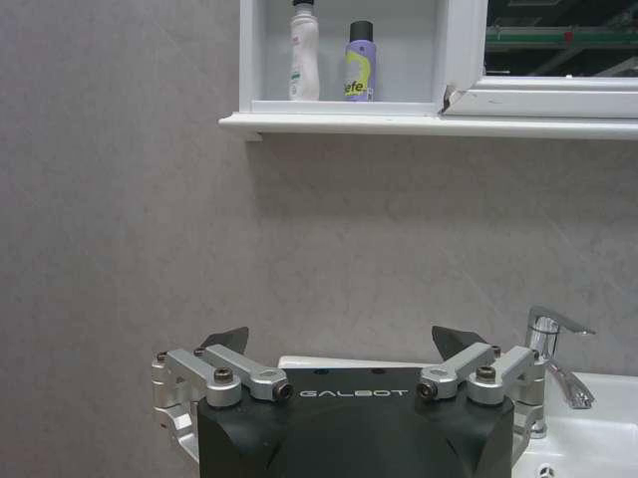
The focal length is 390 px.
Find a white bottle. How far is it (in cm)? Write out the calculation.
Position in the image: (304, 49)
Edge pixels: (291, 50), (317, 50)
Size in pixels = 317 − 291 = 26 px
True size ≈ 3.6 cm
Distance = focal length × true size ÷ size in pixels = 390 × 3.6 ÷ 26 = 54.0 cm
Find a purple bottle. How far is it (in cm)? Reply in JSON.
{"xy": [358, 63], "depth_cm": 54.5}
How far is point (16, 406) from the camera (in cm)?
72.5
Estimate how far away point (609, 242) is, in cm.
60.2
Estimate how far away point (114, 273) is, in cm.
67.9
